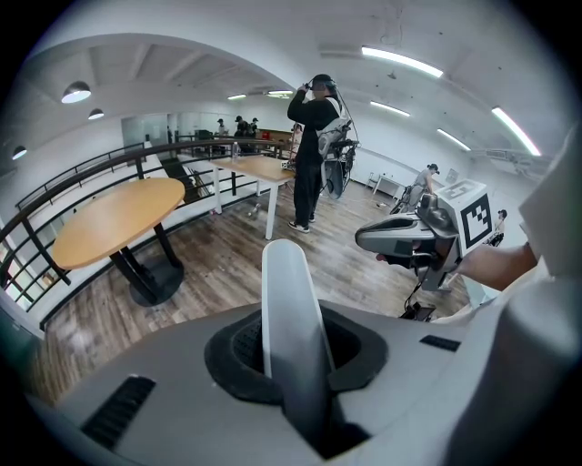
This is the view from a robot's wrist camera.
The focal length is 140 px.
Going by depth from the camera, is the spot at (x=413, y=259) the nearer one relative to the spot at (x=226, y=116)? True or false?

true

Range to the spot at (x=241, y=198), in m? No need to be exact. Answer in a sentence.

Its depth is about 2.2 m.

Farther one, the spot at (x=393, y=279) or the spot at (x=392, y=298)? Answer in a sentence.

The spot at (x=393, y=279) is more distant.

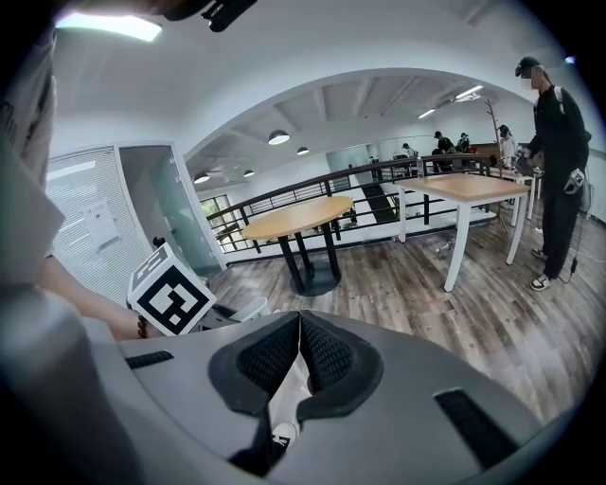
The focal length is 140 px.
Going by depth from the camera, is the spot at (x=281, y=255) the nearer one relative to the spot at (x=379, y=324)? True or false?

false

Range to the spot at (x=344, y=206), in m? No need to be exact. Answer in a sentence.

Its depth is about 1.0 m.

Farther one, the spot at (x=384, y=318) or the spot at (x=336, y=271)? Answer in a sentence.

The spot at (x=336, y=271) is more distant.

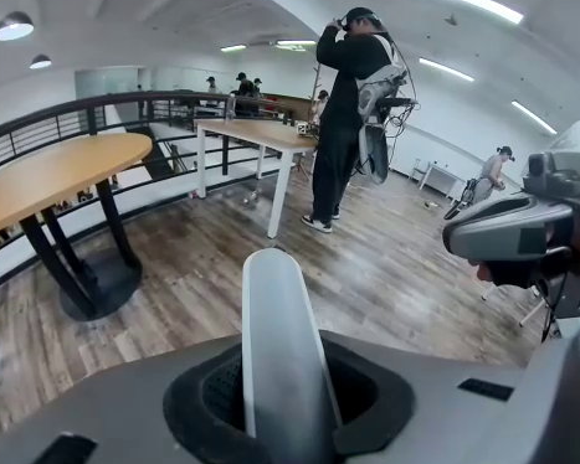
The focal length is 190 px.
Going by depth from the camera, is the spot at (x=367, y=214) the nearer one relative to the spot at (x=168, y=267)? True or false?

false

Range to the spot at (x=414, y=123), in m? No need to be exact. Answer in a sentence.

Its depth is about 4.6 m.

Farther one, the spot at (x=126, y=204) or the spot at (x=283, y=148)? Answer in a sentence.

The spot at (x=126, y=204) is more distant.

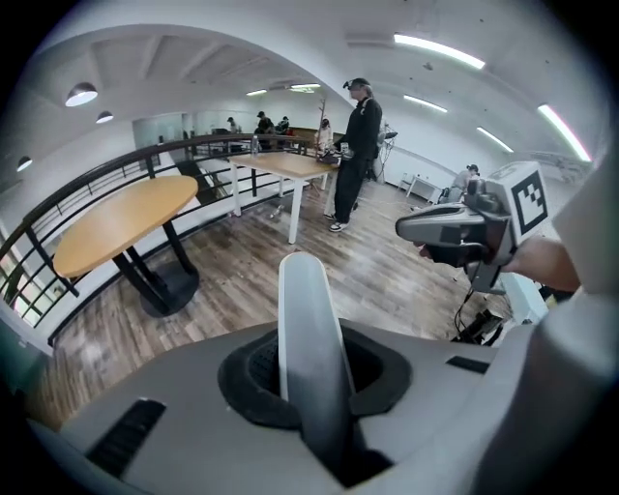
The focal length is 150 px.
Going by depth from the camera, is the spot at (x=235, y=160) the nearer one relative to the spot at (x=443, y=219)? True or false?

false

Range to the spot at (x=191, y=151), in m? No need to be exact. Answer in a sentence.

Its depth is about 4.8 m.

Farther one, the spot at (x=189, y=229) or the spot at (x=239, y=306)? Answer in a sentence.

The spot at (x=189, y=229) is more distant.

